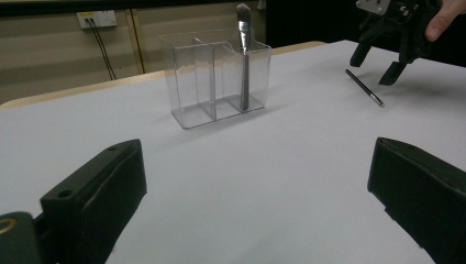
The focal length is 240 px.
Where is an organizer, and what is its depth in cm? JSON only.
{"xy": [204, 57], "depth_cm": 26.0}
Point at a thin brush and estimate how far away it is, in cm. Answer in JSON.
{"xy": [243, 11], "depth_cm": 31.8}
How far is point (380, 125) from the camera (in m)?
0.311
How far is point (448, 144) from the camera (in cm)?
27.8
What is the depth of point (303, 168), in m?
0.242
